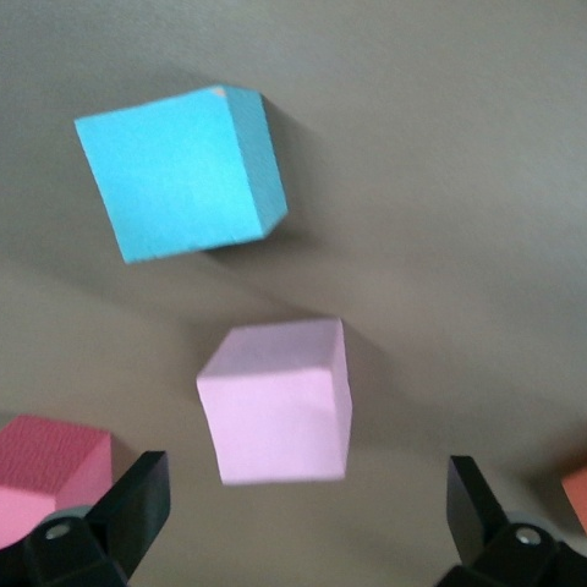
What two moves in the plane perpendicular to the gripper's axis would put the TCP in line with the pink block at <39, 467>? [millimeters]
The gripper should go 159 mm to the left and 42 mm down.
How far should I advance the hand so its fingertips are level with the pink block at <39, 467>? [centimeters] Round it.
Approx. 10 cm.
